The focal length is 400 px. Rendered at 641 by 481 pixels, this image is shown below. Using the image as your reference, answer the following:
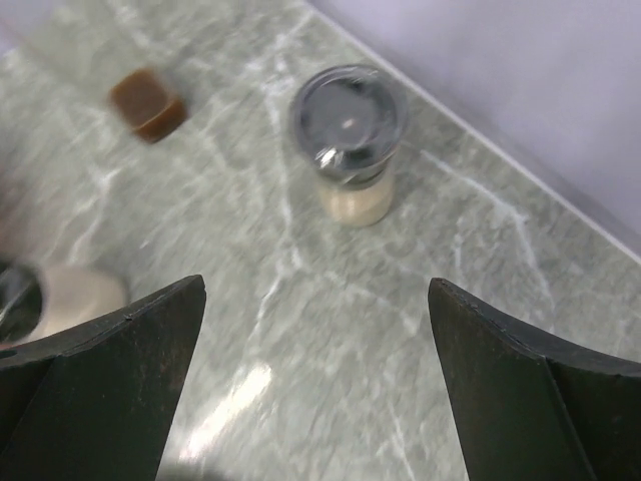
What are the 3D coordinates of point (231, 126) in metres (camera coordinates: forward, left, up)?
(0.361, 0.089, 0.103)

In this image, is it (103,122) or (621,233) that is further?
(103,122)

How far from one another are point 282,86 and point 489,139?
0.190 m

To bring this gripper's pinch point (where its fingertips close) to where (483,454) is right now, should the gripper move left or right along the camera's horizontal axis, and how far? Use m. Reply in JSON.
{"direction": "right", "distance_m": 0.043}

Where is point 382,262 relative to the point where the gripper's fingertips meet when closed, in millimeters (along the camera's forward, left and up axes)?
(172, -49, 0)

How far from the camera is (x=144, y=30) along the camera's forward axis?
1.296 feet

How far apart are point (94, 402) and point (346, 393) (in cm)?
24.4

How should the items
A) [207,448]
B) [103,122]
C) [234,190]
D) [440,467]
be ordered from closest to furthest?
[440,467], [207,448], [234,190], [103,122]

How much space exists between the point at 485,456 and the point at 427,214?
0.245m

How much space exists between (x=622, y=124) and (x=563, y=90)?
0.043 m

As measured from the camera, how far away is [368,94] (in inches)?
8.24

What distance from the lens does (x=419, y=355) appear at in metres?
0.303

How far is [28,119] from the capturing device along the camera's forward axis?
0.388m

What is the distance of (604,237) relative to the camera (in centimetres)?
30.6

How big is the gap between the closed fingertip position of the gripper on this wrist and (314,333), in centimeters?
17.5

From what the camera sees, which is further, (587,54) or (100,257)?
(100,257)

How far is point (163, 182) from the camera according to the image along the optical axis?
35.7cm

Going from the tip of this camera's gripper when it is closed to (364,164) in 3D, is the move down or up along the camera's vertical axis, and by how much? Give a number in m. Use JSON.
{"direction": "up", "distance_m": 0.057}

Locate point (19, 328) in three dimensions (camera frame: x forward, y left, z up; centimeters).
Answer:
(24.2, 19.2, -5.6)

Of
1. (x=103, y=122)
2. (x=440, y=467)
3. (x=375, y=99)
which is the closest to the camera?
(x=375, y=99)

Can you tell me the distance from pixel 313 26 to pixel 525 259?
28.4 cm

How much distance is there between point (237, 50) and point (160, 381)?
1.141 ft

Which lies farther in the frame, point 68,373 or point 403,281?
point 403,281

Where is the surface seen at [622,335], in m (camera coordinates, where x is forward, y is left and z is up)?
(0.290, -0.219, -0.072)

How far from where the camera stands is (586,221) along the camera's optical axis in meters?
0.310

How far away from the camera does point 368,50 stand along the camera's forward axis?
36.3 centimetres

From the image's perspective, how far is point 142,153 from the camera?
366 mm
